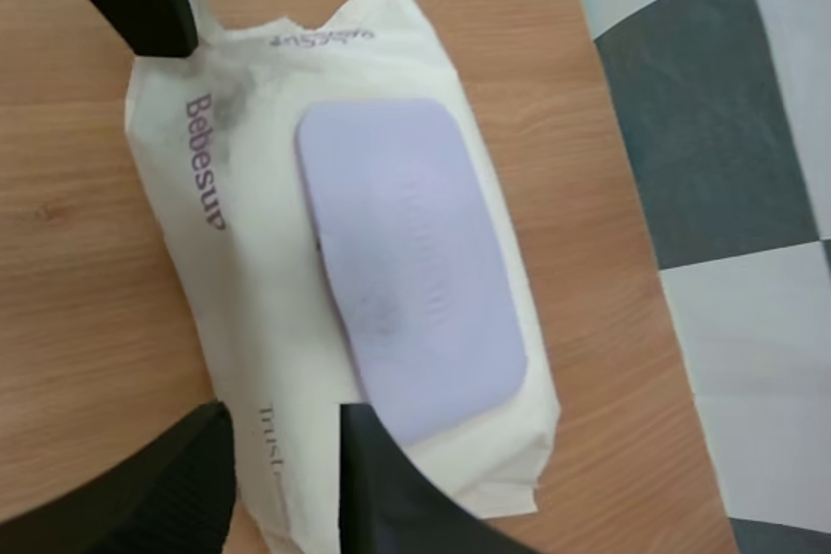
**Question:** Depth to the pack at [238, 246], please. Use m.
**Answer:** 0.180m

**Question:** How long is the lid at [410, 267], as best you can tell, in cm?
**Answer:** 11.1cm

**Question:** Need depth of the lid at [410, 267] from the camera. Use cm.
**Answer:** 19.0cm

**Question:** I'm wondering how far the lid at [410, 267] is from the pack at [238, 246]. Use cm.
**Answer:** 5.6cm

